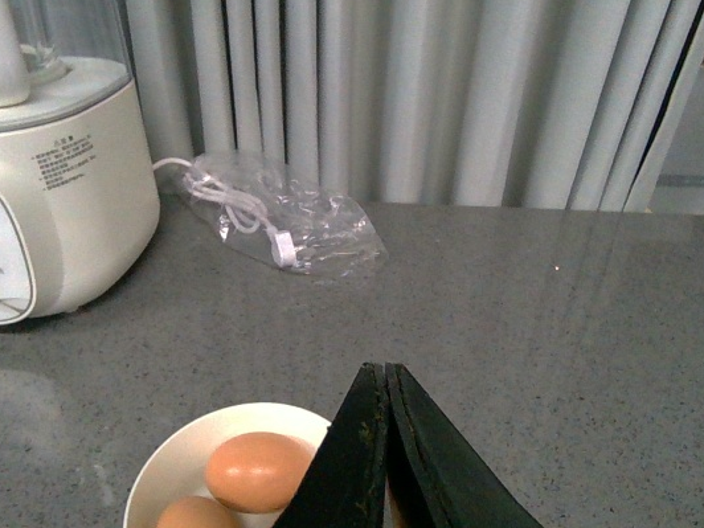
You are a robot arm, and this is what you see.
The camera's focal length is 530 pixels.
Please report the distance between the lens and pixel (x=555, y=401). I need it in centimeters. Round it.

37 cm

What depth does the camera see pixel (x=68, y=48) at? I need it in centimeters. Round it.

41 cm

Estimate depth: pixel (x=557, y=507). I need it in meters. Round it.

0.30 m

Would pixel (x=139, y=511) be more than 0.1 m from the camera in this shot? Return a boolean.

true

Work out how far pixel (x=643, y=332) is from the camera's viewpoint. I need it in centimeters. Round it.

44 cm

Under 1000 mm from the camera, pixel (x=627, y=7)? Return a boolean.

true

